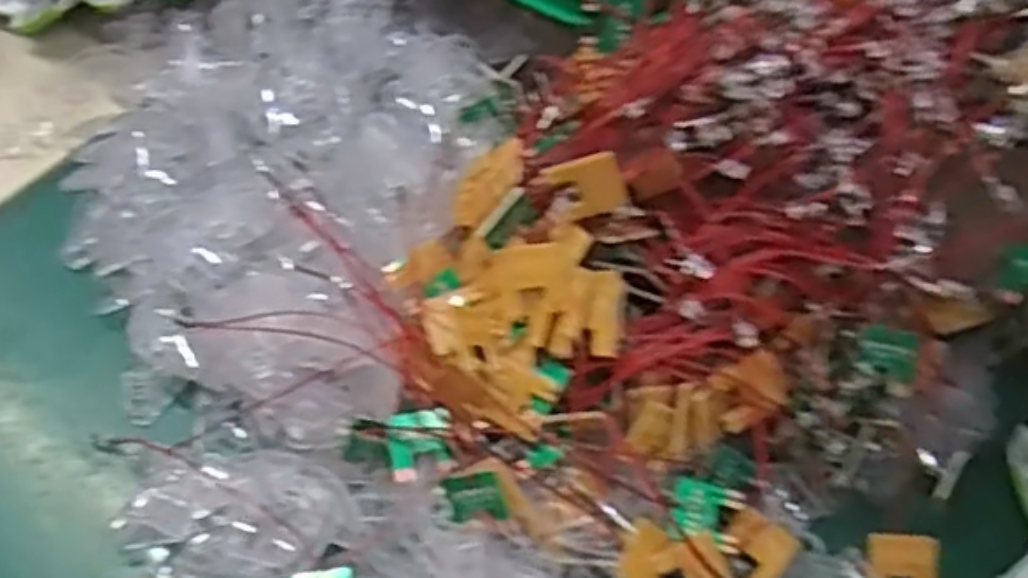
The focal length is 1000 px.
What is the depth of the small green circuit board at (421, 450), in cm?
39.3
